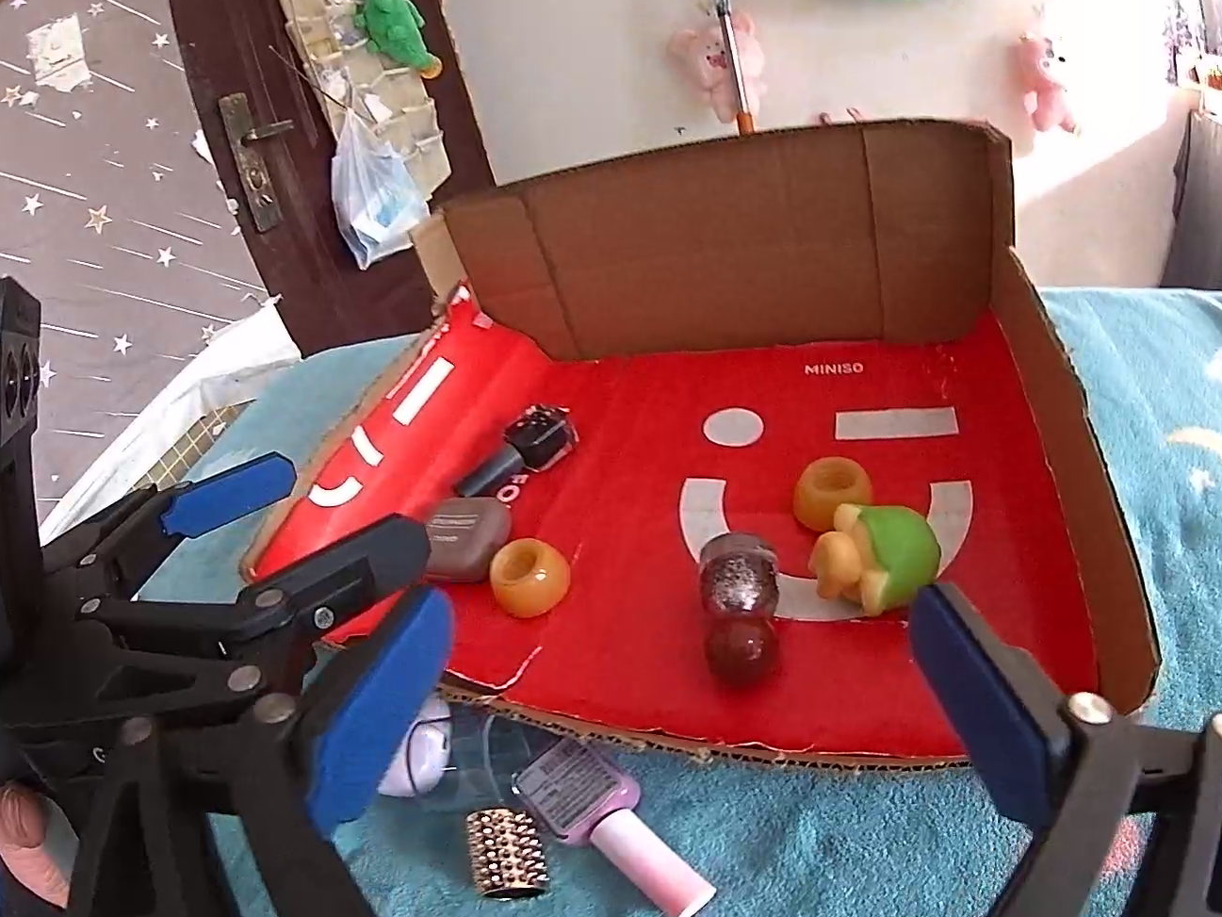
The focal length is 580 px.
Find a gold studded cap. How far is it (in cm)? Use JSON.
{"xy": [507, 853], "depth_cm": 14.2}
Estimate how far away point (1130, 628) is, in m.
0.114
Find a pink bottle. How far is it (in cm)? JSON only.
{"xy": [612, 826], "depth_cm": 15.2}
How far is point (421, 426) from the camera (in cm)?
33.7
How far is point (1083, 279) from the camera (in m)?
1.214
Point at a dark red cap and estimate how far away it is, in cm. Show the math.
Pixel: (739, 597)
Edges: (704, 610), (775, 610)
Size in the image = 775 - 704 = 71 px
Actual size ≈ 2.7 cm
Depth = focal length · actual size / size in the image = 580 · 2.7 / 71 = 22.1 cm
